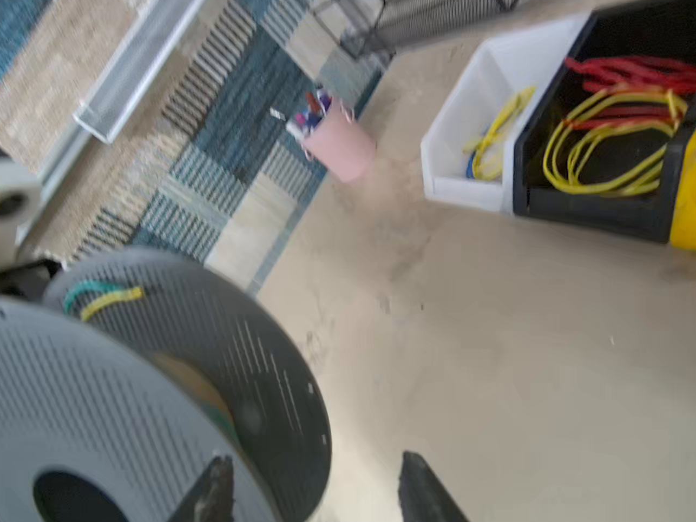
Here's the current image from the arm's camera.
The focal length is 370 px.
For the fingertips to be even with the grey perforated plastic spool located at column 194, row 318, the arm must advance ninety-eight millimetres.
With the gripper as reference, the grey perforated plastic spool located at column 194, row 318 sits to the left.
